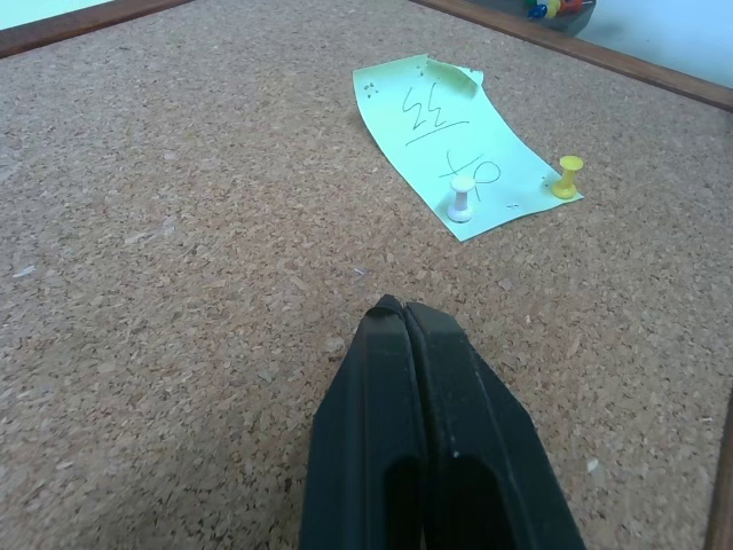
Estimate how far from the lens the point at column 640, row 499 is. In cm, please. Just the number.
8.7
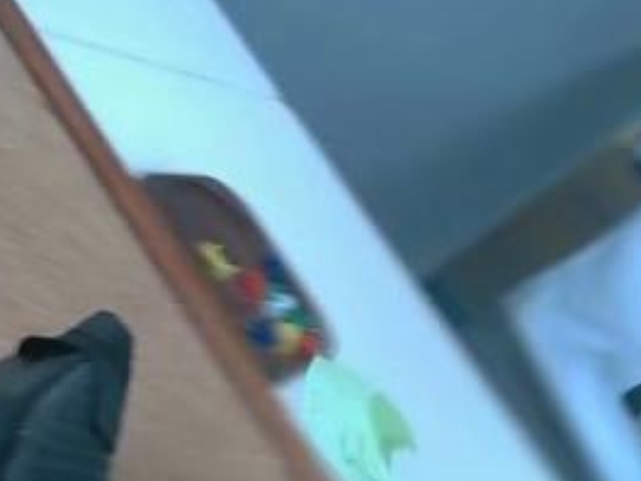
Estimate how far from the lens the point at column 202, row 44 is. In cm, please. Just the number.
51.8
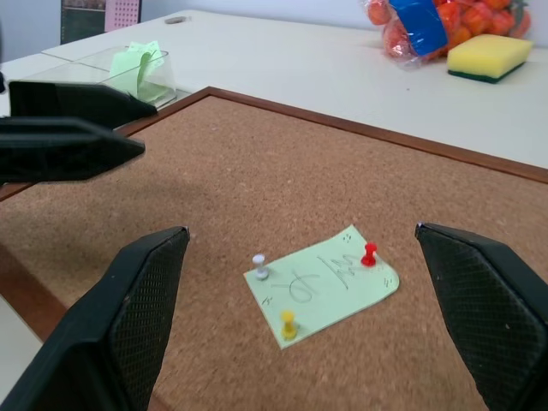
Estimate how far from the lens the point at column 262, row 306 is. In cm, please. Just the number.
17.8
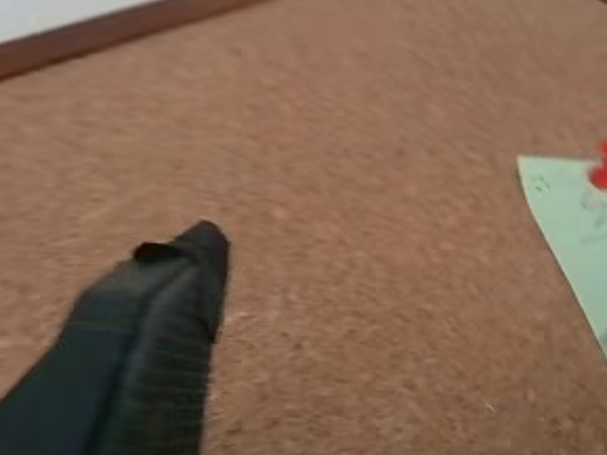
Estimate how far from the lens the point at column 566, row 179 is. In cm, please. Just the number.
22.9
